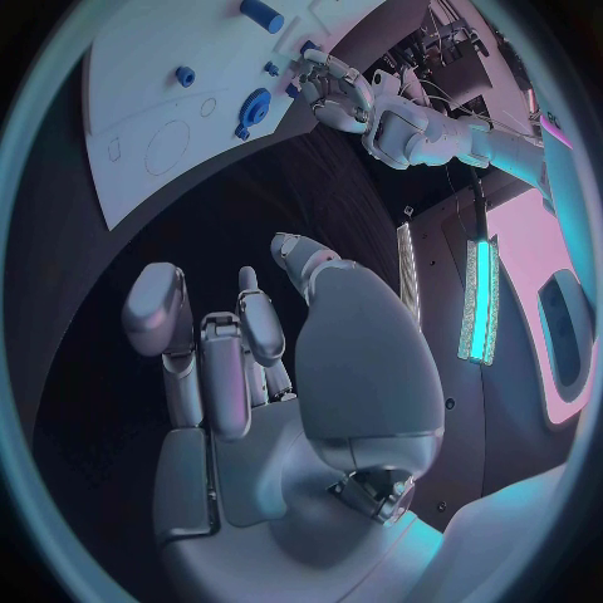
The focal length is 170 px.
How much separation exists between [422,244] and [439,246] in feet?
1.08

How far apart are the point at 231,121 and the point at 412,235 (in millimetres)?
3229

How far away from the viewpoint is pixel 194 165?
0.666 ft

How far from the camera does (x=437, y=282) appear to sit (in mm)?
1700

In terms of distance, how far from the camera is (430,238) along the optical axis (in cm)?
212.7

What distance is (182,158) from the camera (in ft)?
0.56

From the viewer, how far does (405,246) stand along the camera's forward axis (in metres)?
2.45

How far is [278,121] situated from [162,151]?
0.984ft

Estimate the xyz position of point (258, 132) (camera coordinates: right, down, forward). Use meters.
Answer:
(-0.084, -0.293, 0.295)

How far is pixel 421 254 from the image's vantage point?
2147mm

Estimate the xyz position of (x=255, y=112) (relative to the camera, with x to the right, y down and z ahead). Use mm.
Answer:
(-65, -238, 200)

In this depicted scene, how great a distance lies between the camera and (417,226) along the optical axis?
2.48 m

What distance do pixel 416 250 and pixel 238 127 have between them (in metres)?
2.90

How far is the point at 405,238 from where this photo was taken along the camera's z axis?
8.322 feet

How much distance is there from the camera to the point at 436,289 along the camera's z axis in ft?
5.49

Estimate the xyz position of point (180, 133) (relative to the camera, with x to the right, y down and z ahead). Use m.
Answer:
(-0.136, -0.157, 0.133)
